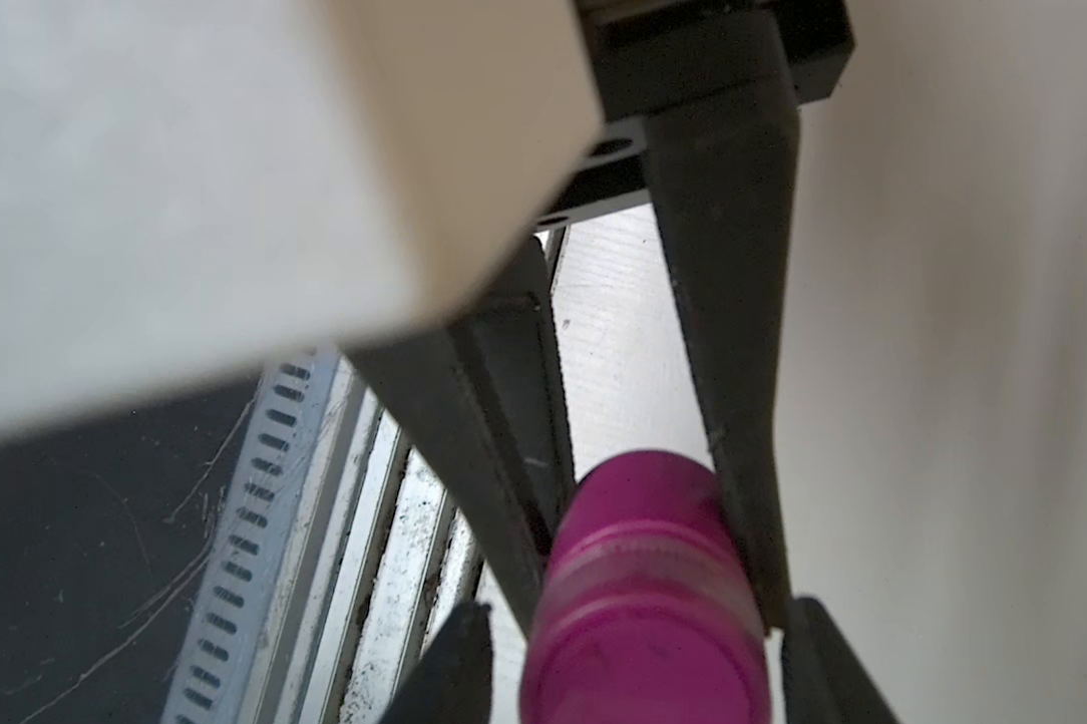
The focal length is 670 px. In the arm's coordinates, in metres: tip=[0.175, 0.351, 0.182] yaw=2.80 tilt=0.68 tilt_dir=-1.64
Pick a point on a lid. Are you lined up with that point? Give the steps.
Lid: at (647, 713)
Spot straight below the gripper: (626, 649)
Offset right in the picture: about 0.004 m
Offset up in the picture: about -0.005 m
Picture right, in the arm's axes = (cos(yaw), sin(yaw)) = (cos(2.80), sin(2.80)) = (-0.942, 0.335)
Picture up, in the arm's axes = (-sin(yaw), cos(yaw)) = (-0.335, -0.942)
Move = offset right * picture right + offset up * picture up = 0.004 * (-0.942, 0.335) + (-0.005) * (-0.335, -0.942) = (-0.002, 0.006) m
Goal = tip + move = (0.175, 0.351) + (-0.002, 0.006) = (0.173, 0.357) m
Distance to move = sqrt((-0.002)^2 + 0.006^2) = 0.006 m
Lined up (within 0.02 m)? 0.006 < 0.02, so yes
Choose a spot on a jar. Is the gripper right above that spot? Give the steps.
Jar: at (638, 504)
Spot straight below the gripper: (626, 649)
Offset right in the picture: about 0.001 m
Offset up in the picture: about 0.018 m
Picture right, in the arm's axes = (cos(yaw), sin(yaw)) = (cos(2.80), sin(2.80)) = (-0.942, 0.335)
Picture up, in the arm's axes = (-sin(yaw), cos(yaw)) = (-0.335, -0.942)
Move = offset right * picture right + offset up * picture up = 0.001 * (-0.942, 0.335) + 0.018 * (-0.335, -0.942) = (-0.007, -0.017) m
Goal = tip + move = (0.175, 0.351) + (-0.007, -0.017) = (0.168, 0.334) m
Distance to move = sqrt((-0.007)^2 + (-0.017)^2) = 0.018 m
Lined up (within 0.02 m)? 0.018 < 0.02, so yes
